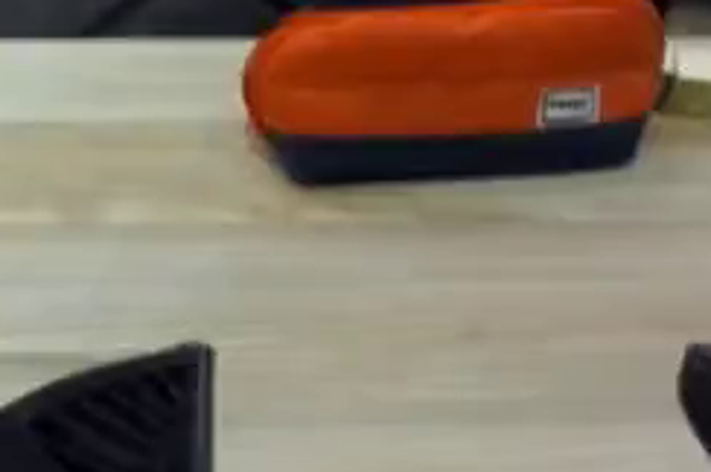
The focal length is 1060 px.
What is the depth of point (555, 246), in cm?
57.2
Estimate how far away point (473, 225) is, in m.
0.585
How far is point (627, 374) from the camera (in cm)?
51.1
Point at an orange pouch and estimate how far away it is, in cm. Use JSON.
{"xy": [458, 71], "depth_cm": 56.9}
